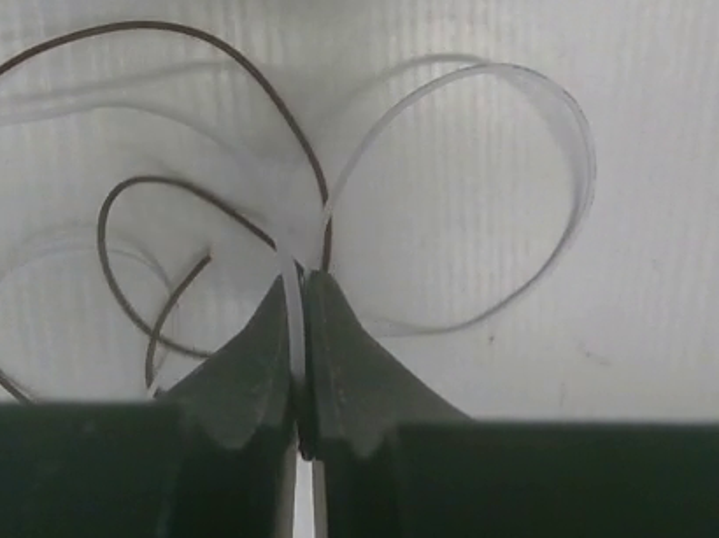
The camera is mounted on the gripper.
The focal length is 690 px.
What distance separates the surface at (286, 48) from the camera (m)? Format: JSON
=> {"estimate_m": 0.171}
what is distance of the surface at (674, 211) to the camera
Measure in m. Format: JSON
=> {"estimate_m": 0.189}
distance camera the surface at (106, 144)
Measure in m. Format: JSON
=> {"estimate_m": 0.176}
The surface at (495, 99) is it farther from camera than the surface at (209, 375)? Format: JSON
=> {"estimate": true}
